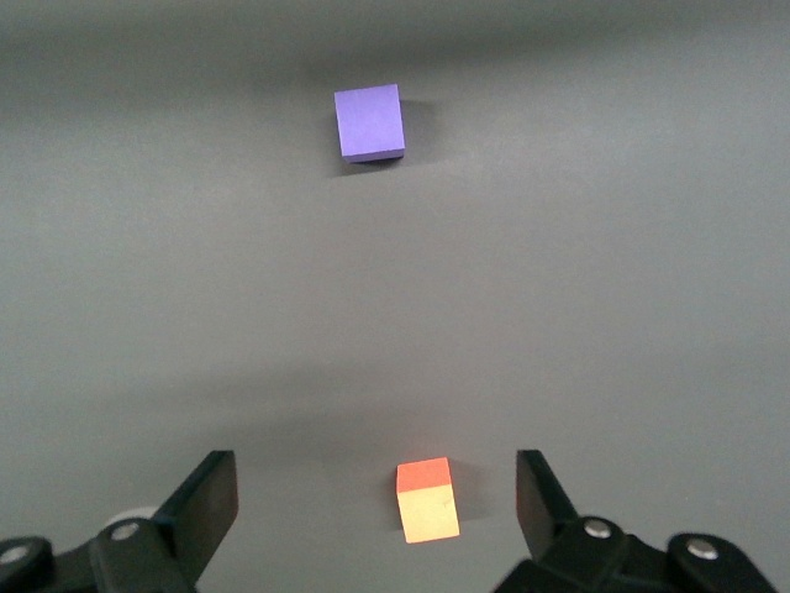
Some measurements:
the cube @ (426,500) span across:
6 centimetres.
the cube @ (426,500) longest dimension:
9 centimetres.
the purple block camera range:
46 centimetres.
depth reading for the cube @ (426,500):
52 centimetres.
